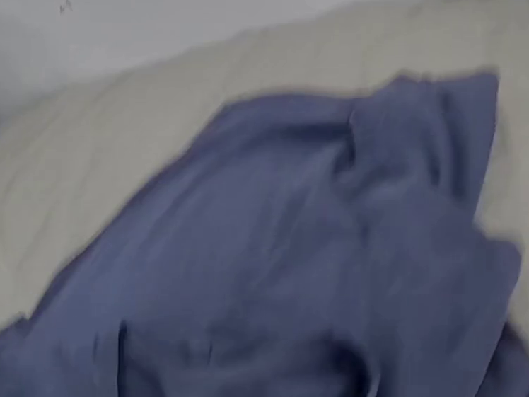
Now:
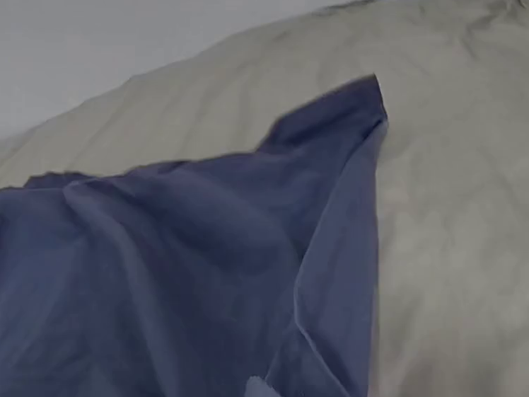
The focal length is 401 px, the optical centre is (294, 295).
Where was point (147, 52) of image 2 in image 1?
[257, 9]
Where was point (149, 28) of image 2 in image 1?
out of view
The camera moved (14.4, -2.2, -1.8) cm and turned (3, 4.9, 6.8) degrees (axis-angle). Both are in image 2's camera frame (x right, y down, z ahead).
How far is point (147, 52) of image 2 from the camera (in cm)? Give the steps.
In image 1: (257, 9)
Lens distortion: too large to triangulate
Estimated depth ≈ 93.5 cm
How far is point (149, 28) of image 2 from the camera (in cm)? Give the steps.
In image 1: out of view, so can't triangulate
Estimated depth ≈ 88.7 cm
